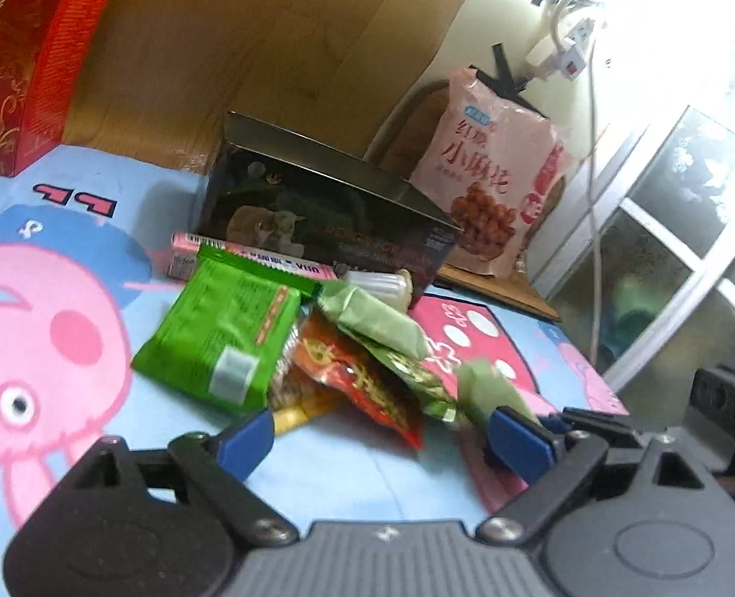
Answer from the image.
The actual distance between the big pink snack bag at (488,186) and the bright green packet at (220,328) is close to 0.393 meters.
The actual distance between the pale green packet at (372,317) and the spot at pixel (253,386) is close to 0.089 meters.
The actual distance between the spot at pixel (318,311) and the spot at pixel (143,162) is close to 0.274 meters.
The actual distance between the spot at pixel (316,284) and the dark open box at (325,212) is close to 0.074 meters.
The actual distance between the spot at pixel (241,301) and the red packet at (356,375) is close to 0.072 meters.
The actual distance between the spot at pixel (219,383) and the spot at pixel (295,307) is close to 0.054 meters.
